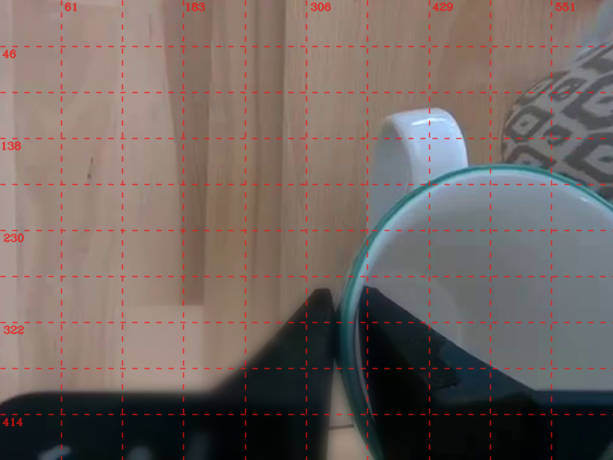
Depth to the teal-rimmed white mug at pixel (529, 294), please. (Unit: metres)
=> roughly 0.121 metres
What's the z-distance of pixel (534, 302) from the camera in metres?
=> roughly 0.120 metres
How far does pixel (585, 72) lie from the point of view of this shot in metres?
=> roughly 0.160 metres
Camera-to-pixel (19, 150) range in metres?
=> roughly 0.204 metres
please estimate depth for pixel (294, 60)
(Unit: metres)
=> roughly 0.194 metres
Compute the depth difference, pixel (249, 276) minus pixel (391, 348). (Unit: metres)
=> roughly 0.162 metres
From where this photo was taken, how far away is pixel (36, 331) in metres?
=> roughly 0.215 metres
